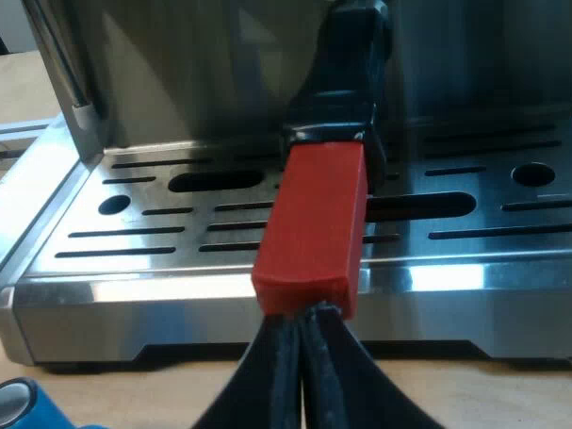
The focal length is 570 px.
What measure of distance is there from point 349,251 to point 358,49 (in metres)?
0.087

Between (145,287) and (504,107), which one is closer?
(145,287)

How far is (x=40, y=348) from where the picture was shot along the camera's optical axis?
0.974 feet

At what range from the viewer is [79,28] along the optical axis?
33.1cm

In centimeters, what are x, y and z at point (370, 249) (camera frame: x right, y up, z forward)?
(3.8, -1.6, 25.8)

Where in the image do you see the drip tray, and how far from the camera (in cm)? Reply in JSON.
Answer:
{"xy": [170, 239], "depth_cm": 29.5}

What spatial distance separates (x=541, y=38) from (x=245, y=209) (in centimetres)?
17.5

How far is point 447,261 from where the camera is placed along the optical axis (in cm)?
24.3

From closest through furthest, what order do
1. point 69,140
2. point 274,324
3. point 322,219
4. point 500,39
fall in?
point 274,324 < point 322,219 < point 500,39 < point 69,140

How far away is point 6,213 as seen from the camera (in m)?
0.357

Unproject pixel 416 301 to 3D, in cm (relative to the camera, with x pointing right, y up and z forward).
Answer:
(5.5, -3.7, 24.3)

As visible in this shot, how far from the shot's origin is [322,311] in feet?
0.353

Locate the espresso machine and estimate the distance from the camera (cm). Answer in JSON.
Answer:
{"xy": [189, 59], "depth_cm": 33.3}

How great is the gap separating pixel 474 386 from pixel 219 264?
129 millimetres

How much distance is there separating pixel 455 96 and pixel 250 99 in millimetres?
117

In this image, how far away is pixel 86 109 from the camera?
35.3 centimetres

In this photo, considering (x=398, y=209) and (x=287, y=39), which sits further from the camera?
(x=287, y=39)

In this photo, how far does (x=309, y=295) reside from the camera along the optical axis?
11.7 cm

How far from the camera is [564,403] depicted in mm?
244
